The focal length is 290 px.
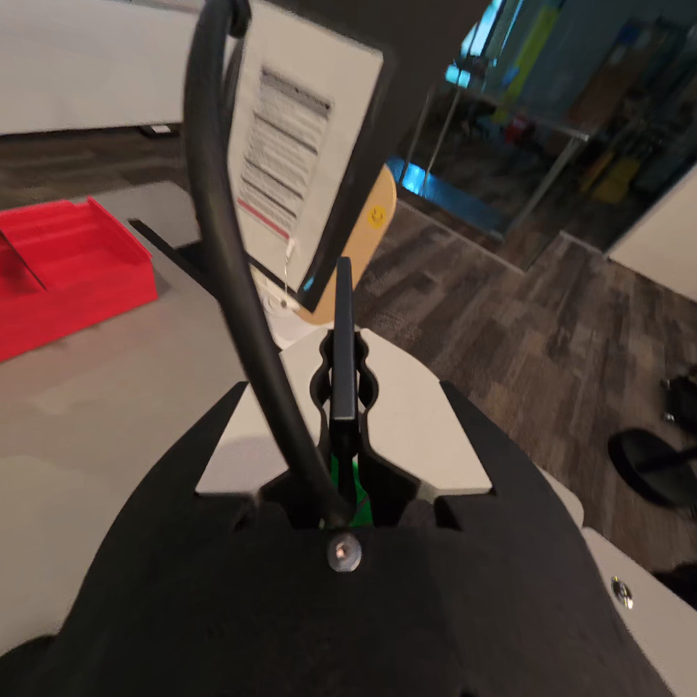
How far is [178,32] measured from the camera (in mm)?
2291

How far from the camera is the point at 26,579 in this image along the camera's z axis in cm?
31.0

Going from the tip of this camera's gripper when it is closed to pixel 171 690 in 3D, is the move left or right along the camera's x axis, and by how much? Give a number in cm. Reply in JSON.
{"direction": "left", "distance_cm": 2.1}

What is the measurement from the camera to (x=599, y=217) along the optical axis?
144.71 inches

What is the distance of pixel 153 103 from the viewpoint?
242.3cm

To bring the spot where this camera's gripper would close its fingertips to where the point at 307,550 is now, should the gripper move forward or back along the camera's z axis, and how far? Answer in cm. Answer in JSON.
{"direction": "back", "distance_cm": 9.5}

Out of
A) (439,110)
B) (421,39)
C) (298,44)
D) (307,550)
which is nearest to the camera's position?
(307,550)

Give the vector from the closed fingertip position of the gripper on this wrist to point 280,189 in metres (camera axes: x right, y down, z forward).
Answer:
(-0.094, -0.216, 0.264)

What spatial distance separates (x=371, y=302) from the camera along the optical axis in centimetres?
179.0

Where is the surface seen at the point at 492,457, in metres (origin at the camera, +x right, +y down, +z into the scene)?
(0.035, 0.026, 0.071)

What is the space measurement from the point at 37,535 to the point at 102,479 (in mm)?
72

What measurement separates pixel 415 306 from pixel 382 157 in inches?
62.32

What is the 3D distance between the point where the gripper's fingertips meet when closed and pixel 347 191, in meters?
0.283

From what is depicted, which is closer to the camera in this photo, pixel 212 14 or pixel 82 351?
pixel 212 14

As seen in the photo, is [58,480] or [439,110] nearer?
[58,480]

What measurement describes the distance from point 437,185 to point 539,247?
1215 millimetres

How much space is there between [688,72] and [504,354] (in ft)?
15.283

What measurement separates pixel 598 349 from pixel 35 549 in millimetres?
2672

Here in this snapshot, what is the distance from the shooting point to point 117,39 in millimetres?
2065

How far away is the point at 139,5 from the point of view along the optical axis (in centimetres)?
205.1

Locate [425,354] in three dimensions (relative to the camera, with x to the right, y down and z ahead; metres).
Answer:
(0.427, 0.031, 1.625)

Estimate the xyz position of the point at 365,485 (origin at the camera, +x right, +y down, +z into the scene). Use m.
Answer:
(0.004, 0.036, 0.076)

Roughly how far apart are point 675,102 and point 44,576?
20.360ft

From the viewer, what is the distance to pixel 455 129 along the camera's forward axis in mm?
4508

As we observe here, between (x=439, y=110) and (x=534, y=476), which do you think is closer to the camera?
(x=534, y=476)

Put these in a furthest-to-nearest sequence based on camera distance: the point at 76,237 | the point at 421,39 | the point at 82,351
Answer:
the point at 76,237
the point at 82,351
the point at 421,39

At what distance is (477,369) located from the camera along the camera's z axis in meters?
1.643
